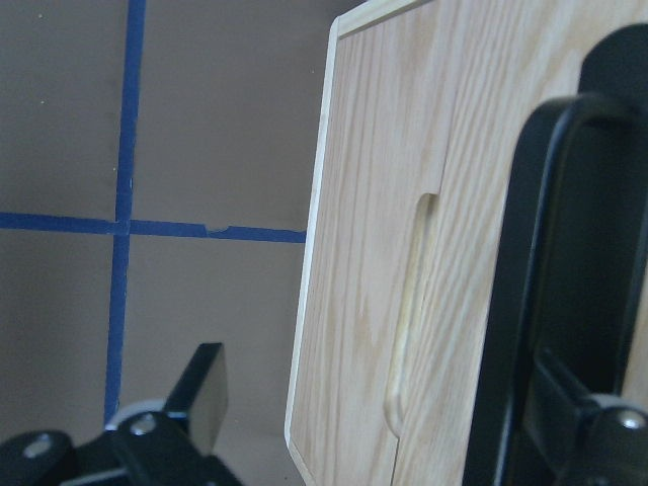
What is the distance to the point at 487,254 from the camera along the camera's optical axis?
0.184 m

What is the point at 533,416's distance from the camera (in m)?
0.128

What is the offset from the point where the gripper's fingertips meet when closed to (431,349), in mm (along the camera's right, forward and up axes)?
(33, 54, -10)

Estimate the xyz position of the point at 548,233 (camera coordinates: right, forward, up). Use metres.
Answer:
(0.056, 0.123, 0.002)

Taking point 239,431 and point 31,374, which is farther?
point 239,431

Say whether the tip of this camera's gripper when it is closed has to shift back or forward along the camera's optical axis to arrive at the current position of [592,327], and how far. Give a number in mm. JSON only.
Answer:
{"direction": "back", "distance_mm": 24}

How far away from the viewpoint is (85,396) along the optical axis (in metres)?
0.332

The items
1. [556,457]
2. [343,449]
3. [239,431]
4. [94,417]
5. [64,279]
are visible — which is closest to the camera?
[556,457]

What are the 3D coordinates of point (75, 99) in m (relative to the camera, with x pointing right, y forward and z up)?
(-0.158, 0.290, 0.087)

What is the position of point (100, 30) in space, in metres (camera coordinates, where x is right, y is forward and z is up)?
(-0.141, 0.287, 0.128)

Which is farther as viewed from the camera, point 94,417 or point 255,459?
point 255,459

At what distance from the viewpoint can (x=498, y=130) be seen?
18.0 cm

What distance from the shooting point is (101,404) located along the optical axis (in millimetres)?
337

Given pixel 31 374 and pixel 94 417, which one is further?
pixel 94 417

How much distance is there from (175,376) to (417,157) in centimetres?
24.5

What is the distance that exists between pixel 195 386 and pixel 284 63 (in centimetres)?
26.9

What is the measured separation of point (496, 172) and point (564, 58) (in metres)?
0.045

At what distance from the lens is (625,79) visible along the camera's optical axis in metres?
0.130

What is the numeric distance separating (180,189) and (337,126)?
0.116 metres

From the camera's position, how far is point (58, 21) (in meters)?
0.278

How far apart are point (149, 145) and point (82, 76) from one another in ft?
0.179

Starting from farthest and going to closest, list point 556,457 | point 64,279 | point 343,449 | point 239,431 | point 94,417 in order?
point 239,431 → point 94,417 → point 64,279 → point 343,449 → point 556,457

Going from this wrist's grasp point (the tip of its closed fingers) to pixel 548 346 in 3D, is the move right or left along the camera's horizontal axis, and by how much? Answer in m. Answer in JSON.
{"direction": "right", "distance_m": 0.051}

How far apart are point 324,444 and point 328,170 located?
18.7 cm

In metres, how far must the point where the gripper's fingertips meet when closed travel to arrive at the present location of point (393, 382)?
0.092

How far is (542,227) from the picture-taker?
0.122 metres

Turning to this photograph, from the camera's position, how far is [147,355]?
13.47 inches
